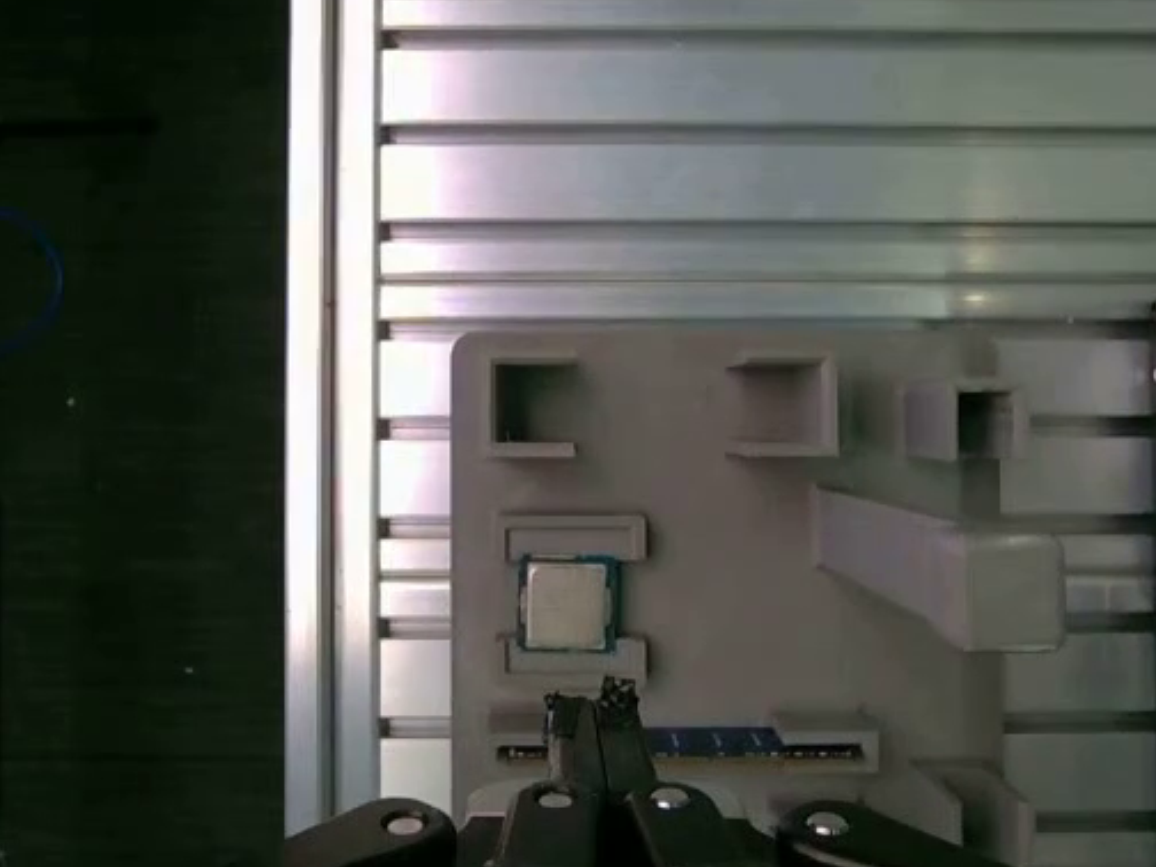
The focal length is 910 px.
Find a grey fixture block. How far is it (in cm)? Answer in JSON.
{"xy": [987, 590], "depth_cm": 22.0}
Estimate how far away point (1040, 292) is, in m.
0.370
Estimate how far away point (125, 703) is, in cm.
120.9
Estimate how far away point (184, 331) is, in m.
1.230
